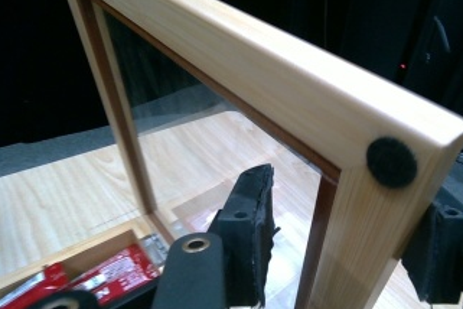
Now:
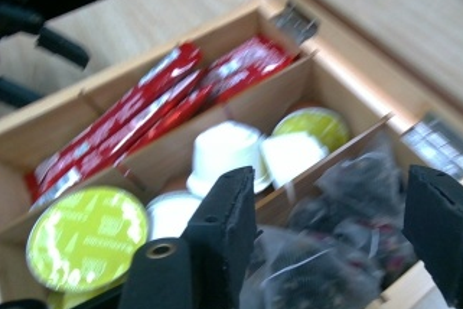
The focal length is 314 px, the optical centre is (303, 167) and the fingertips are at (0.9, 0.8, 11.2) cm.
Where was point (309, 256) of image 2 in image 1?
out of view
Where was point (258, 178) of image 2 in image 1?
out of view
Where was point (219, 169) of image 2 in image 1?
out of view
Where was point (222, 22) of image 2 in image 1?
[93, 243]
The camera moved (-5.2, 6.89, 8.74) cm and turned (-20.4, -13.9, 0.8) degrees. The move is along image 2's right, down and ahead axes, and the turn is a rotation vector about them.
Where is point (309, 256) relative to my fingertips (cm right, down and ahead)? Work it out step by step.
In image 1: out of view, so can't triangulate
Estimated depth ≈ 15.0 cm
Right of the camera = (x - centre x) × depth / focal length = (309 - 303) × 15.0 / 314 = 0.3 cm
Down from the camera = (y - centre y) × depth / focal length = (256 - 167) × 15.0 / 314 = 4.3 cm
Offset = (right, down, depth) - fingertips = (0.3, 4.3, 15.0) - (0.9, 0.8, 11.2) = (-0.6, 3.5, 3.8) cm
If I closed now, would that point be between the fingertips? no
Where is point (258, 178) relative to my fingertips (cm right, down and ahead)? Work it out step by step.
In image 1: out of view, so can't triangulate
Estimated depth ≈ 18.4 cm
Right of the camera = (x - centre x) × depth / focal length = (258 - 303) × 18.4 / 314 = -2.6 cm
Down from the camera = (y - centre y) × depth / focal length = (178 - 167) × 18.4 / 314 = 0.6 cm
Offset = (right, down, depth) - fingertips = (-2.6, 0.6, 18.4) - (0.9, 0.8, 11.2) = (-3.5, -0.2, 7.2) cm
If I closed now, would that point be between the fingertips? no
